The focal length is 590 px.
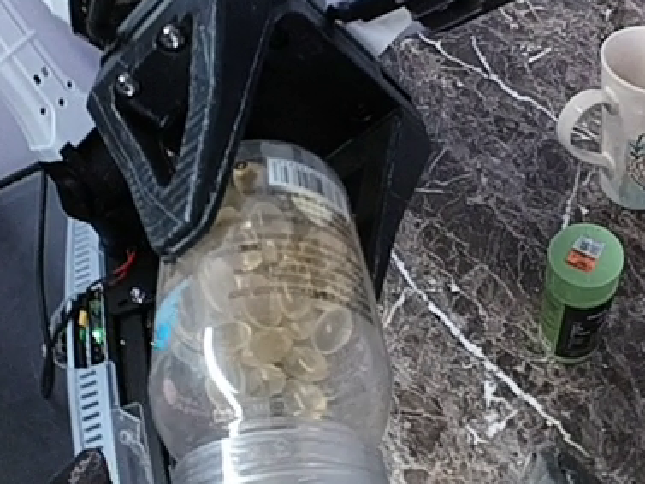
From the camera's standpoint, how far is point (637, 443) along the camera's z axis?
0.35 metres

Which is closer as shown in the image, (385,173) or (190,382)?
(190,382)

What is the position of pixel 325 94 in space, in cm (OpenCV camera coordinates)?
(0.1, -4.7, 18.4)

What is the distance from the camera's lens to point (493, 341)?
0.43 meters

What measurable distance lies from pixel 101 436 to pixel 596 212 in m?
0.47

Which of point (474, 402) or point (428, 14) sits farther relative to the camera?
point (474, 402)

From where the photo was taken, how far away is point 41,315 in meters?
0.56

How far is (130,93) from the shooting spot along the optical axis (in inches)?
6.31

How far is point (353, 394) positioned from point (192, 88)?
0.269 feet

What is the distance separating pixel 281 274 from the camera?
4.34 inches

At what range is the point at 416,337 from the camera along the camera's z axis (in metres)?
0.45

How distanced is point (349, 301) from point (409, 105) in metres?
0.10

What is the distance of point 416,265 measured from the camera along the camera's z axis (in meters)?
0.49

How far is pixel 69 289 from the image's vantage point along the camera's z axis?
1.864 feet

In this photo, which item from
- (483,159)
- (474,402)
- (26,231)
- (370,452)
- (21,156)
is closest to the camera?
(370,452)

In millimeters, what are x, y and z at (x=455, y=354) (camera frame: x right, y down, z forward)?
(101, 87, 435)

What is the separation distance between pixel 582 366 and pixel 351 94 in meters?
0.32

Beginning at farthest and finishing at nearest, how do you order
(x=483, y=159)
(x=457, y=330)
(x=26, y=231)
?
1. (x=26, y=231)
2. (x=483, y=159)
3. (x=457, y=330)

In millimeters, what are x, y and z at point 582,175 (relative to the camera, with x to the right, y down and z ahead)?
(243, -59, 508)

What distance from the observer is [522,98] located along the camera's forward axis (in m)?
0.59

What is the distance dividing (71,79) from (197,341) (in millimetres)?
418

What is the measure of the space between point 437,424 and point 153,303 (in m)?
0.28

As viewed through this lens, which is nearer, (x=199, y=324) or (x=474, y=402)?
(x=199, y=324)
